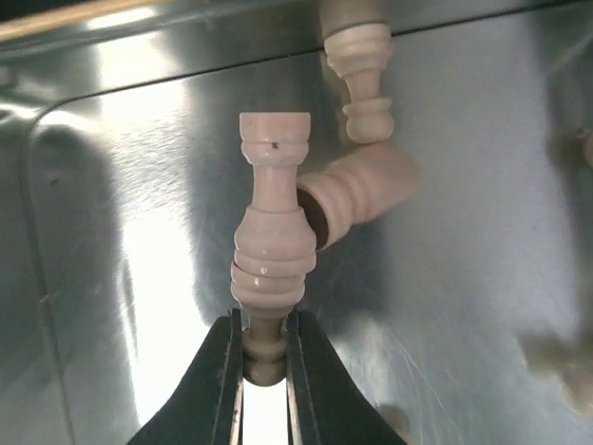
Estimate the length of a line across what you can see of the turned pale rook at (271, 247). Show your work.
Actual span: about 1.5 cm
Edge pixels: (235, 246), (313, 250)
Span in pixels = sqrt((313 - 235)^2 + (250 - 246)^2) = 78 px
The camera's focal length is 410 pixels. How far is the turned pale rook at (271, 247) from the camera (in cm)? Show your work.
Depth = focal length * actual span / span in pixels = 410 * 1.5 / 78 = 7.9 cm
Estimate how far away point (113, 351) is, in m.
0.125
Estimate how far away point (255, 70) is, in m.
0.116
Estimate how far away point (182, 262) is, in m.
0.122
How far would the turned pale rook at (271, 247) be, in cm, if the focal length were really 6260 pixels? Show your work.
Depth = focal length * actual span / span in pixels = 6260 * 1.5 / 78 = 120.4 cm
